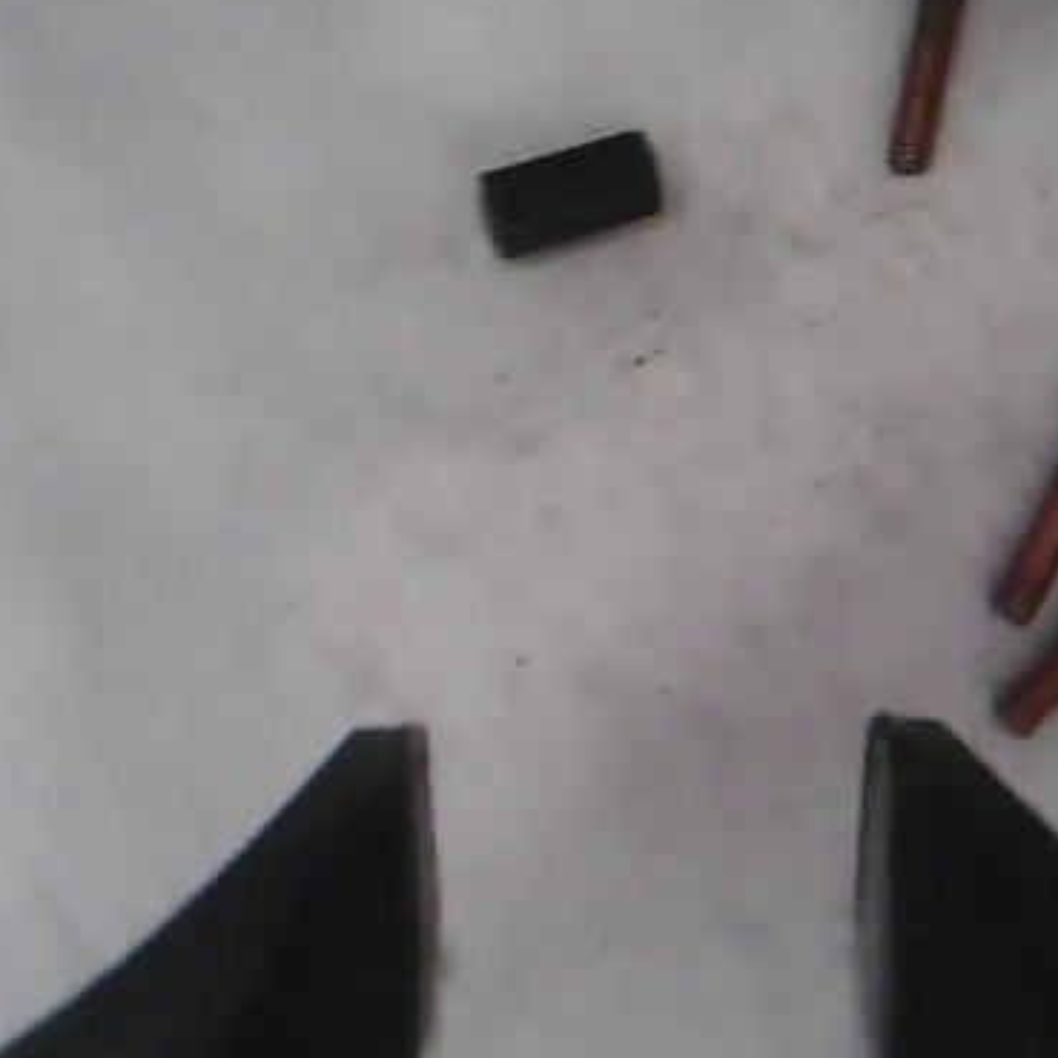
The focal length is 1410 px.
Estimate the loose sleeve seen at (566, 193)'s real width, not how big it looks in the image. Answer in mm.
18 mm.

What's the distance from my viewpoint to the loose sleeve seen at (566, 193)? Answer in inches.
10.7 in.

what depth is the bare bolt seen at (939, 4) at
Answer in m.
0.296 m.

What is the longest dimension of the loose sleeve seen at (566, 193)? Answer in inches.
1.4 in.

